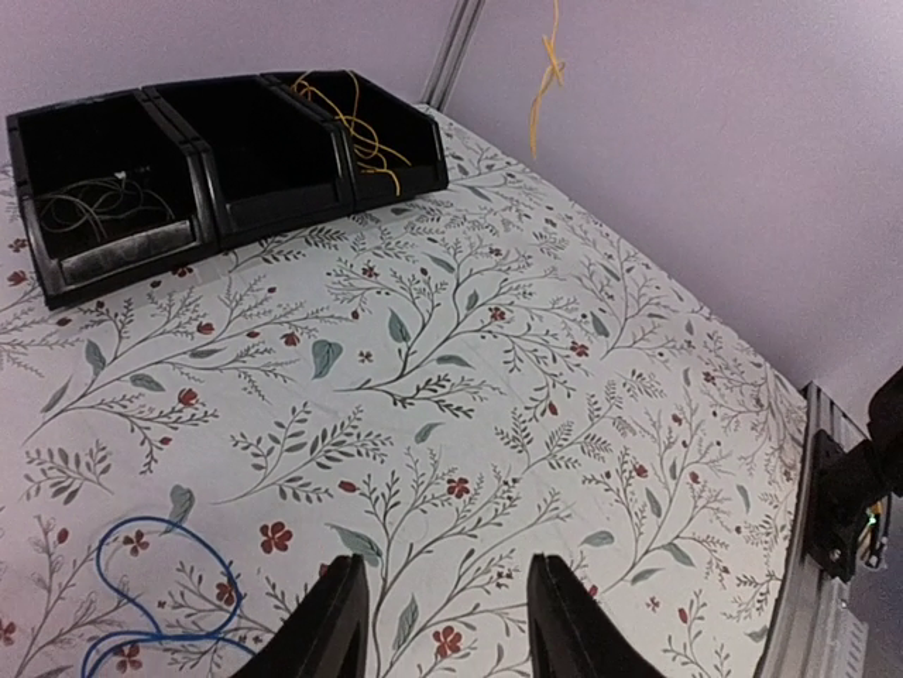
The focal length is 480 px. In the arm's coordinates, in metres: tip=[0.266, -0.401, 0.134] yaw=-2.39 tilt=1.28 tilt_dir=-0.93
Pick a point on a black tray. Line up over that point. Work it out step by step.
Black tray: at (114, 205)
Spot straight below the gripper: (344, 652)
Error right in the picture ≈ -0.236 m
Error up in the picture ≈ 0.264 m
Picture right, in the arm's axes = (cos(yaw), sin(yaw)) = (cos(-2.39), sin(-2.39)) = (-0.731, -0.683)
Picture up, in the arm's axes = (-sin(yaw), cos(yaw)) = (0.683, -0.731)
Move = error right · picture right + error up · picture up = -0.236 · (-0.731, -0.683) + 0.264 · (0.683, -0.731) = (0.353, -0.032) m
Target = tip + move = (0.266, -0.401) + (0.353, -0.032) = (0.619, -0.433) m
Length of the move = √(0.353² + (-0.032)²) = 0.354 m
Lined up already (within 0.02 m)? 0.354 ≥ 0.02, so no
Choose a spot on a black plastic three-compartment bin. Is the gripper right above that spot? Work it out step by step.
Black plastic three-compartment bin: at (143, 182)
Spot straight below the gripper: (344, 652)
Error right in the picture ≈ -0.231 m
Error up in the picture ≈ 0.305 m
Picture right, in the arm's axes = (cos(yaw), sin(yaw)) = (cos(-2.39), sin(-2.39)) = (-0.731, -0.683)
Picture up, in the arm's axes = (-sin(yaw), cos(yaw)) = (0.683, -0.731)
Move = error right · picture right + error up · picture up = -0.231 · (-0.731, -0.683) + 0.305 · (0.683, -0.731) = (0.377, -0.065) m
Target = tip + move = (0.266, -0.401) + (0.377, -0.065) = (0.643, -0.466) m
Length of the move = √(0.377² + (-0.065)²) = 0.383 m
Lined up (within 0.02 m)? 0.383 ≥ 0.02, so no
